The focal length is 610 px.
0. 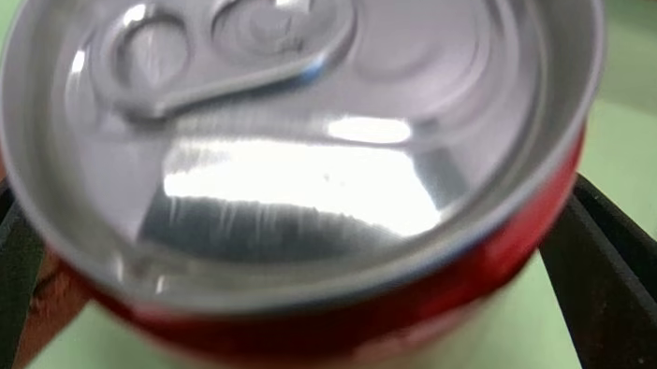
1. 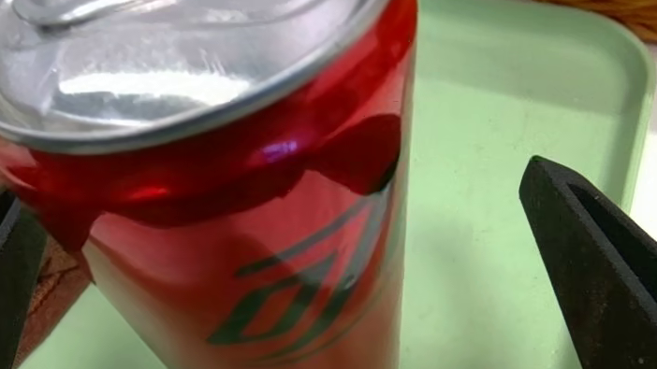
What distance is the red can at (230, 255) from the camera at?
The red can at (230, 255) sits about 6.9 cm away.
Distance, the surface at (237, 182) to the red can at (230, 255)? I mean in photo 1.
It comes to 1.3 cm.
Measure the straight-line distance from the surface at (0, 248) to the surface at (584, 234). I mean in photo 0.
roughly 9.0 cm
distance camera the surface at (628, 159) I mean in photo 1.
Approximately 22.3 cm.
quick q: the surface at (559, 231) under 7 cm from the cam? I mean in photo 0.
no
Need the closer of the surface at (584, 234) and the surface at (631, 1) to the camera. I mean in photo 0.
The surface at (584, 234) is closer to the camera.
